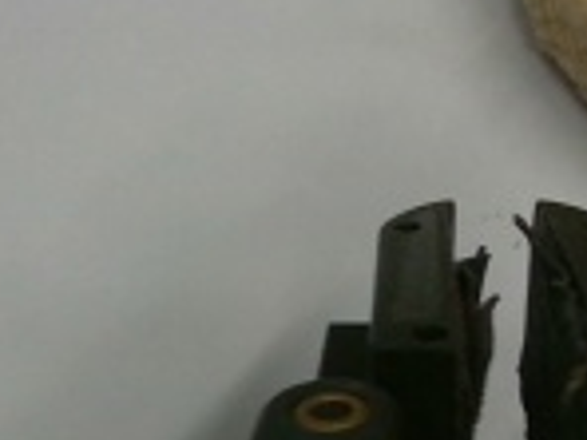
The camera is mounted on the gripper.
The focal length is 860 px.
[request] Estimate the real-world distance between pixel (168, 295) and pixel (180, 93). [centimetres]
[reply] 4.4
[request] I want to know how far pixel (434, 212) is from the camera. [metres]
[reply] 0.098
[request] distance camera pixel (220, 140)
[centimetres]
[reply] 16.7
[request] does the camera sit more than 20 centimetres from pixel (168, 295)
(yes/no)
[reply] no
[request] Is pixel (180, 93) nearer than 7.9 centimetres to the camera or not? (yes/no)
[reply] no
